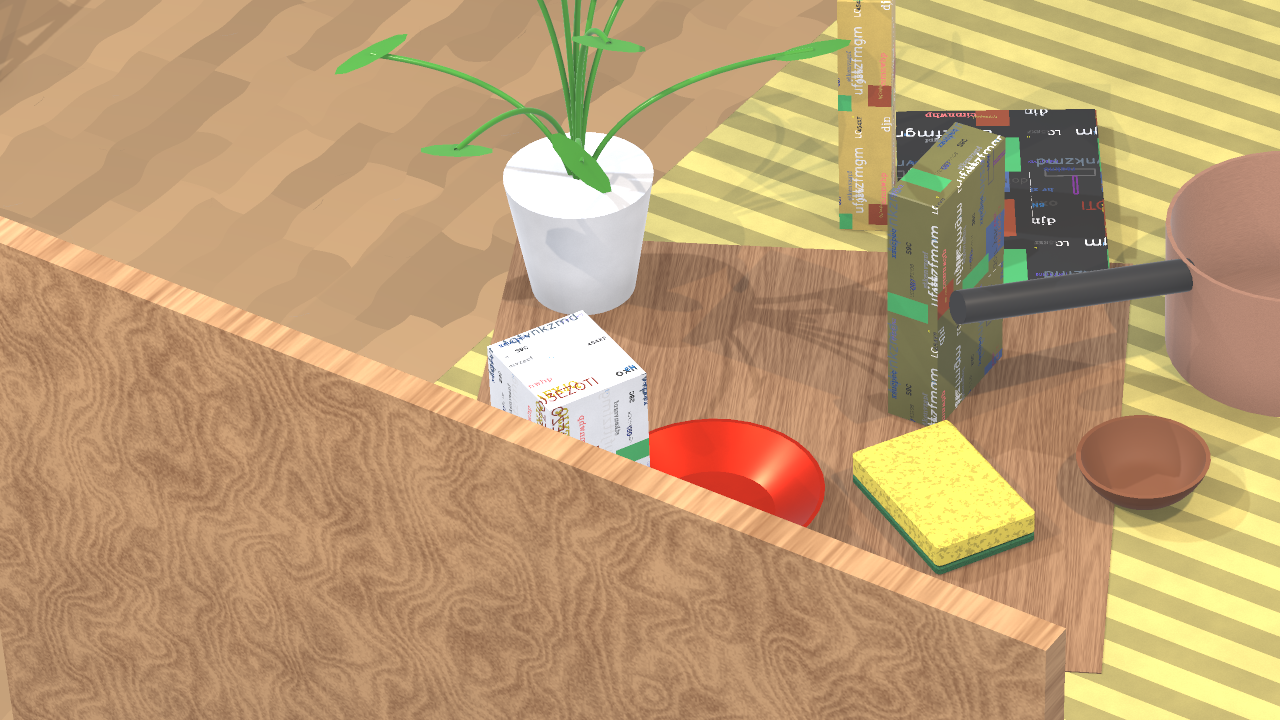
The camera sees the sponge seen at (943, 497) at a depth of 3.08 m.
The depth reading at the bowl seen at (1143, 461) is 3.13 m.
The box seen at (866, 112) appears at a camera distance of 3.29 m.
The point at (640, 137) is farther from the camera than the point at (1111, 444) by 1.46 m.
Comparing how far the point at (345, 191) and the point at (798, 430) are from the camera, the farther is the point at (345, 191).
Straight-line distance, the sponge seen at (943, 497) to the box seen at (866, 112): 0.33 m.
